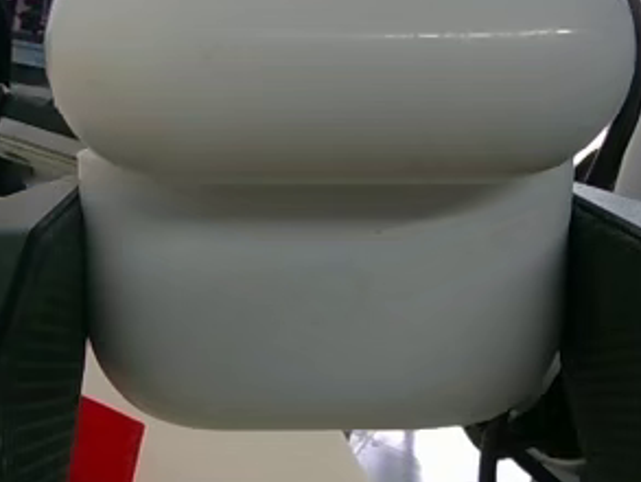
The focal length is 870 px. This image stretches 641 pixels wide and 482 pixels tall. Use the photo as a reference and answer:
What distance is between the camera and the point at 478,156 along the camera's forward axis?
76 mm

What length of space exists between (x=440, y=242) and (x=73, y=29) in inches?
1.55

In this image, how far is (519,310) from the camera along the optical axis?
87mm

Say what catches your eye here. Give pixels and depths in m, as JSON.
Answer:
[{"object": "small rounded white plastic case", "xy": [335, 198], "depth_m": 0.082}]

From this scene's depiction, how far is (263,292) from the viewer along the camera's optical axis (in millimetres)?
84

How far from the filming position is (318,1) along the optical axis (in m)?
0.071

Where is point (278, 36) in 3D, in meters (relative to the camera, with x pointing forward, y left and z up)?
(0.070, 0.004, 0.017)

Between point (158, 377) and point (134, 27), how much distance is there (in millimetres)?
36

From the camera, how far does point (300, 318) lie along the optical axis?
0.085 m

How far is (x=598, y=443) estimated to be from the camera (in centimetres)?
8.5

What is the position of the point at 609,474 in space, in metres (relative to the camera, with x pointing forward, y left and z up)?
(0.083, -0.026, -0.021)

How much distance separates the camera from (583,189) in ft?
0.307

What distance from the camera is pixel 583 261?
0.289 ft

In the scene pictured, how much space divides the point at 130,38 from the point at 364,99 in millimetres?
20
